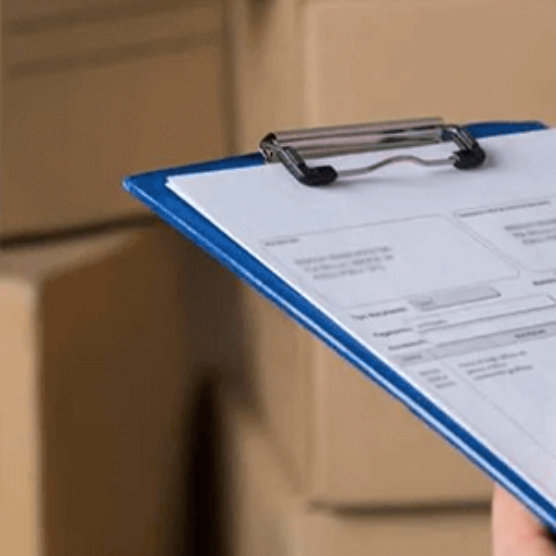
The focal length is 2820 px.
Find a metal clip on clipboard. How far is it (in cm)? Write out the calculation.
Pixel: (367, 143)
Edges: (262, 152), (477, 141)
Apparent span = sqrt((477 - 262)^2 + (152 - 141)^2) = 215 px
Real span ≈ 7.4 cm
Depth = focal length * real span / apparent span = 2820 * 7.4 / 215 = 97.1 cm
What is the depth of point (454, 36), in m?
1.26
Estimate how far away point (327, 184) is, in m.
0.94
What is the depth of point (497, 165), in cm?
98.0
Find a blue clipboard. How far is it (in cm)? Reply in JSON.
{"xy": [516, 484], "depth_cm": 83.5}
